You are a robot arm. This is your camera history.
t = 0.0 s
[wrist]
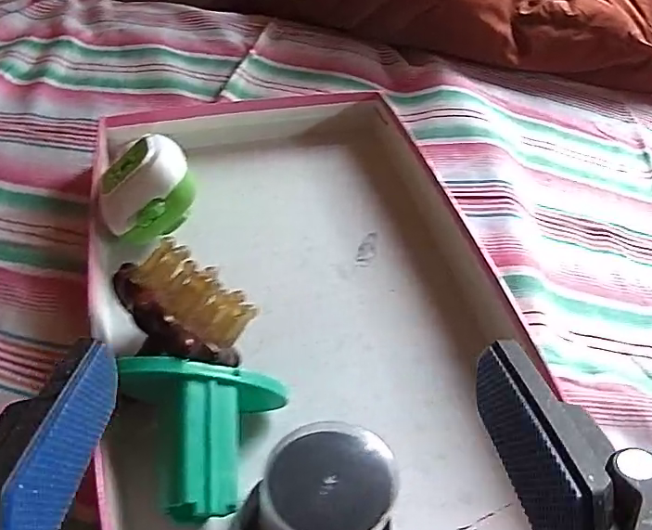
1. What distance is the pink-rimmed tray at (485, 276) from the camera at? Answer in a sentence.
The camera is 27.6 centimeters from the pink-rimmed tray at (485, 276).
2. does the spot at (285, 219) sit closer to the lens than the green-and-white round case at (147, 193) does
no
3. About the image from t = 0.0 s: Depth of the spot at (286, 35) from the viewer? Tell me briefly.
About 46.6 centimeters from the camera.
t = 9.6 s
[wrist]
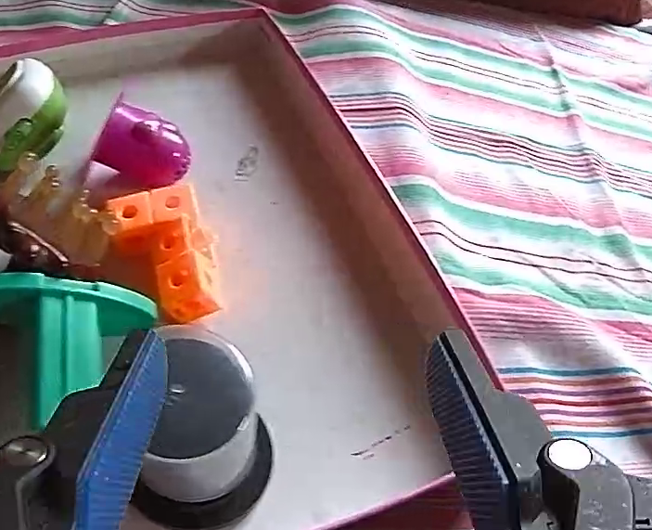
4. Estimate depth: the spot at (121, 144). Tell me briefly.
About 24.1 centimeters.
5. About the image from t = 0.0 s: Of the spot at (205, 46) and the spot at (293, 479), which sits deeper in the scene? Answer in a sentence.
The farther one is the spot at (205, 46).
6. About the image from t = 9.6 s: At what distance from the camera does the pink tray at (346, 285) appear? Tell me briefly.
Depth: 25.4 centimeters.
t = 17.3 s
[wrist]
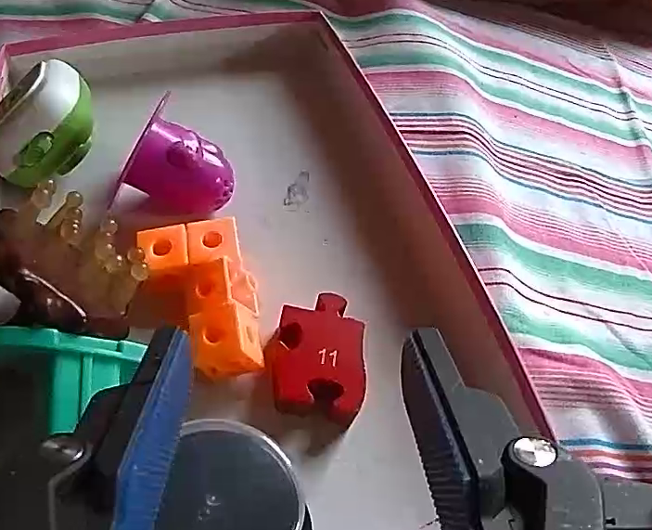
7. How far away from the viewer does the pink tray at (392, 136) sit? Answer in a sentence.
The camera is 25.5 centimeters from the pink tray at (392, 136).
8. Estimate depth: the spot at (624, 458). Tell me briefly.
20.6 centimeters.
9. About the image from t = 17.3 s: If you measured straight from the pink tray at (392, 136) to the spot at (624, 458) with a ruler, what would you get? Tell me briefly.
approx 17.7 centimeters
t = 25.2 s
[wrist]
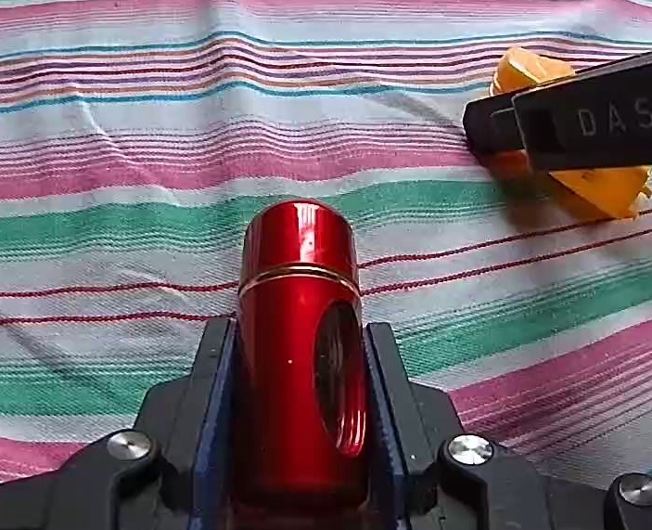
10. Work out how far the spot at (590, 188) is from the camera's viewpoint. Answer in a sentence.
It's 16.2 centimeters away.
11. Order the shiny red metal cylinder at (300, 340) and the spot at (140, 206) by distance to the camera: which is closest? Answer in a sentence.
The shiny red metal cylinder at (300, 340) is nearer the lens.
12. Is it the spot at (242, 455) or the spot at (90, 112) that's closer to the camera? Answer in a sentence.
I'd say the spot at (242, 455).
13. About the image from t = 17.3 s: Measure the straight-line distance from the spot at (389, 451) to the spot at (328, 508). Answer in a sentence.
It's about 3.1 centimeters.
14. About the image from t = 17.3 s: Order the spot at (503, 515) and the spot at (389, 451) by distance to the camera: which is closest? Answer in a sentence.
That would be the spot at (503, 515).
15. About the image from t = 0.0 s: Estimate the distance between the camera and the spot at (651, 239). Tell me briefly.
Roughly 35.6 centimeters from the viewpoint.
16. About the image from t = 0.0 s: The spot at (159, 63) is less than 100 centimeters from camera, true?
yes
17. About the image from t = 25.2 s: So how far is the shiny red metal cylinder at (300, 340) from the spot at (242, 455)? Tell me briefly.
Looks like 2.4 centimeters.
